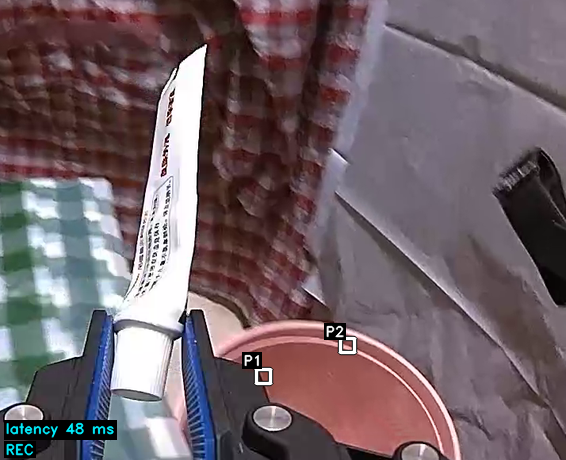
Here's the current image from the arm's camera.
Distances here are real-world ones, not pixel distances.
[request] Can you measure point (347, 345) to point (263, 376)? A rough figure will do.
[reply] Around 86 millimeters.
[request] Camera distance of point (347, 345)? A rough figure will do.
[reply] Point (347, 345) sits about 462 millimeters away.
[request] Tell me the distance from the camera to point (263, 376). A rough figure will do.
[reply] Maybe 460 millimeters.
